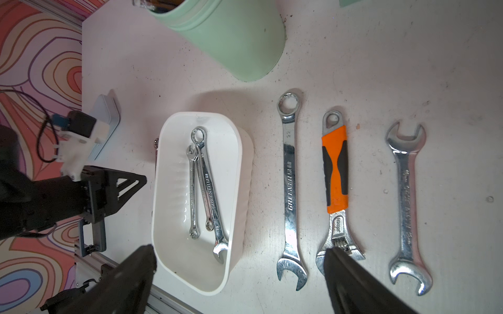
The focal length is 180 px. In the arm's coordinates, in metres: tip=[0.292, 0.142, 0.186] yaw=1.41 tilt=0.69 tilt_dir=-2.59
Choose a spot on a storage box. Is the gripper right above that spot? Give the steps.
Storage box: at (170, 245)
Going straight down, the gripper lands at: (304, 200)
Gap right in the picture ≈ -0.230 m
Gap up in the picture ≈ -0.092 m
Picture right, in the arm's axes = (cos(yaw), sin(yaw)) = (cos(1.41), sin(1.41)) = (0.160, 0.987)
Picture up, in the arm's axes = (-sin(yaw), cos(yaw)) = (-0.987, 0.160)
Move = gap right · picture right + gap up · picture up = -0.230 · (0.160, 0.987) + (-0.092) · (-0.987, 0.160) = (0.054, -0.242) m
Target = tip + move = (0.292, 0.142) + (0.054, -0.242) = (0.346, -0.100) m
Length of the move = √(0.054² + (-0.242)²) = 0.248 m
Lined up (within 0.02 m)? 0.248 ≥ 0.02, so no
